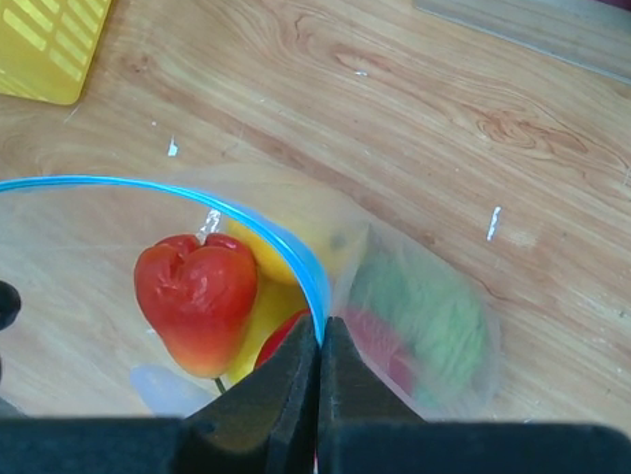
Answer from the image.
In camera coordinates, the bench at <363, 114> has a depth of 41.4 cm.
The surface at <523, 407> is at a depth of 34.7 cm.
distance from the surface at <29, 378> to the bench at <363, 114> is roughly 31.9 cm
